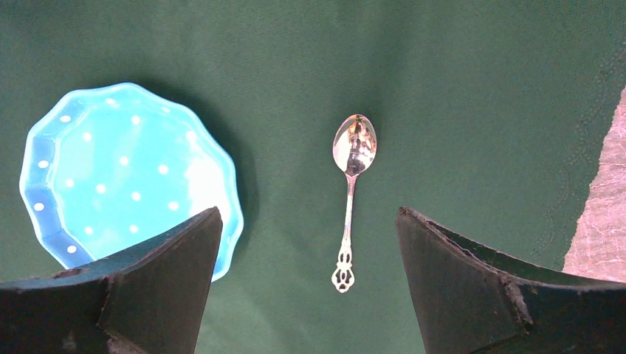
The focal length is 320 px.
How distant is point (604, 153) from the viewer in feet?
0.837

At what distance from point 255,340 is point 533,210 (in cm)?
28.5

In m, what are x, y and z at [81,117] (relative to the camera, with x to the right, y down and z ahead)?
(-0.194, -0.051, 0.266)

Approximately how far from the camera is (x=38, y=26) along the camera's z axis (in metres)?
0.260

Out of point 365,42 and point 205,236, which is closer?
point 205,236

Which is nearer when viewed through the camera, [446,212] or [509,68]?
[509,68]

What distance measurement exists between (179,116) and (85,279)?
0.689 feet

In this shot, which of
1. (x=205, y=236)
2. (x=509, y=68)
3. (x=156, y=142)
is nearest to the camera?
(x=205, y=236)

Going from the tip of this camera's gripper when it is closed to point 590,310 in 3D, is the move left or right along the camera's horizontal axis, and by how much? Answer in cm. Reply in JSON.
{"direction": "right", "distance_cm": 4.4}

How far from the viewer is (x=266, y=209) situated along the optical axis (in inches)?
11.24

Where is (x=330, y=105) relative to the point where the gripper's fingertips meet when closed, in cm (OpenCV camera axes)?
(1.7, -7.6, 10.9)

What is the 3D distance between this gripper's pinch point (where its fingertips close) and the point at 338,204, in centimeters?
13.3

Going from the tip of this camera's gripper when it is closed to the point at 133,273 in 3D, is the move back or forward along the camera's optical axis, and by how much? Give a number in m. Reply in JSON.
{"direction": "back", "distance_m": 0.073}

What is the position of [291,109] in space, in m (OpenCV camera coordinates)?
(-0.017, -0.056, 0.262)

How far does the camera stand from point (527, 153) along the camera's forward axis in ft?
0.844

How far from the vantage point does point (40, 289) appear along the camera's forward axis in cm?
5.1

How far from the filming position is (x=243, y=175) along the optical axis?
0.279m

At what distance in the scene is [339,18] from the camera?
0.799 feet

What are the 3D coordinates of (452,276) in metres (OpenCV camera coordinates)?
(0.040, 0.028, 0.091)

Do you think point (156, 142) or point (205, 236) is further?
point (156, 142)

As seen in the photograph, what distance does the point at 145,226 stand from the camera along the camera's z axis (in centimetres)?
29.1

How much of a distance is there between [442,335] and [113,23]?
309mm

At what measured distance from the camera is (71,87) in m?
0.271

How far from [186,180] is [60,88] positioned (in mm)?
133

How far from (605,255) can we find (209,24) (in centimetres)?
38.7

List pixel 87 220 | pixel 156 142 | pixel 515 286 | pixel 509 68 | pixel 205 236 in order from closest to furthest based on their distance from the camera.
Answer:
pixel 515 286
pixel 205 236
pixel 509 68
pixel 156 142
pixel 87 220

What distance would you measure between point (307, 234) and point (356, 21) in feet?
0.594
